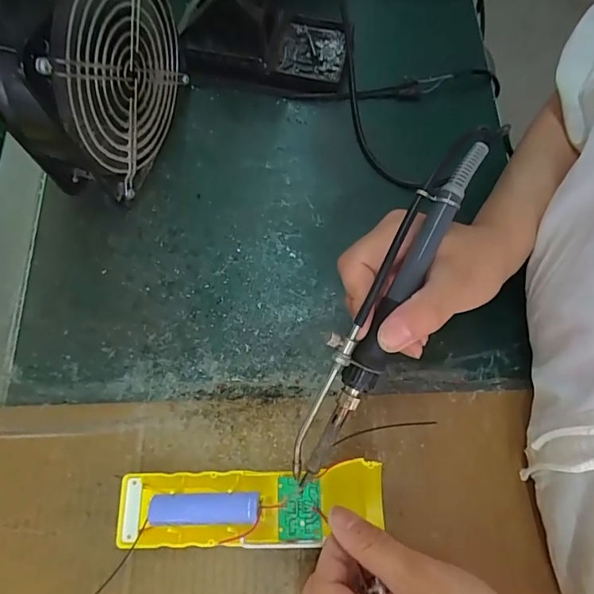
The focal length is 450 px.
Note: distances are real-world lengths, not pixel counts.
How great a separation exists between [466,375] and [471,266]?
0.102 meters

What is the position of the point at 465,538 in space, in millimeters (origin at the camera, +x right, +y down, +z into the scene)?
(103, 149, 269)

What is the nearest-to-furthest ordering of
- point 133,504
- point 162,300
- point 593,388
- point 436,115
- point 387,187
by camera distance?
point 593,388
point 133,504
point 162,300
point 387,187
point 436,115

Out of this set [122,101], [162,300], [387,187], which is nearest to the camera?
[122,101]

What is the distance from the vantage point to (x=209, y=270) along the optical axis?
1.130 ft

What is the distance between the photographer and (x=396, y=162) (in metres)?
0.454

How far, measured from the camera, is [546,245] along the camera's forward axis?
272mm

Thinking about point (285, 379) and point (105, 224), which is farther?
point (105, 224)

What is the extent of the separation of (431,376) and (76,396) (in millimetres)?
249

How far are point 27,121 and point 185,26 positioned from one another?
154 millimetres

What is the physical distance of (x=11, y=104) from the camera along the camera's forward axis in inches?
10.30

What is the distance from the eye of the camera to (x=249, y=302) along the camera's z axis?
1.107 ft

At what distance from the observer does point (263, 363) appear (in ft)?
1.057

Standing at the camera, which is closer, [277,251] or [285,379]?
[285,379]

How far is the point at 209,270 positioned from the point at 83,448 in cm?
14.9

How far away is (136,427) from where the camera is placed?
30.0cm

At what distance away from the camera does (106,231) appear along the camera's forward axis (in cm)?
34.9

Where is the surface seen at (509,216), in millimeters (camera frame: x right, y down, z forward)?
(135, -51, 282)

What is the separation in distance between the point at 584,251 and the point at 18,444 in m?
0.364

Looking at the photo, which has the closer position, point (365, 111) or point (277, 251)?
point (277, 251)

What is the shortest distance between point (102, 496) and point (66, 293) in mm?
146

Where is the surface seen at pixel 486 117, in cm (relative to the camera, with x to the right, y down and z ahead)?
(17.6, -16.6, 41.6)

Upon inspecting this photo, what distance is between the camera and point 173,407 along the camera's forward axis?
0.304 m
